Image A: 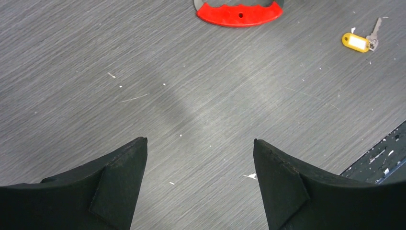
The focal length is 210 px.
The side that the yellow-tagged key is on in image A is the right.
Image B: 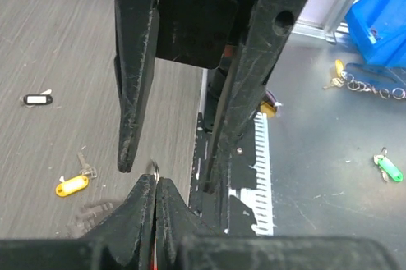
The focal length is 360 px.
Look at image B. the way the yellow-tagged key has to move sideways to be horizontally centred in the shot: right.
